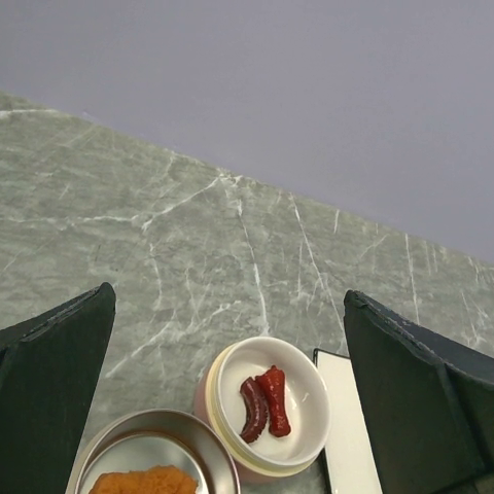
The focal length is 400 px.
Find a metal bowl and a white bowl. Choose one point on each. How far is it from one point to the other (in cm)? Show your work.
Metal bowl: at (173, 426), depth ≈ 30.7 cm
White bowl: at (224, 371), depth ≈ 35.5 cm
Offset across the image ≈ 4.7 cm
Depth offset = 35.5 - 30.7 = 4.8 cm
Total distance = √(offset across the image² + depth offset²) = √(4.7² + 4.8²) = 6.7 cm
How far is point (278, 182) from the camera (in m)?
0.63
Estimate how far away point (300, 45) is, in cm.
48.6
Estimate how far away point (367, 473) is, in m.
0.38
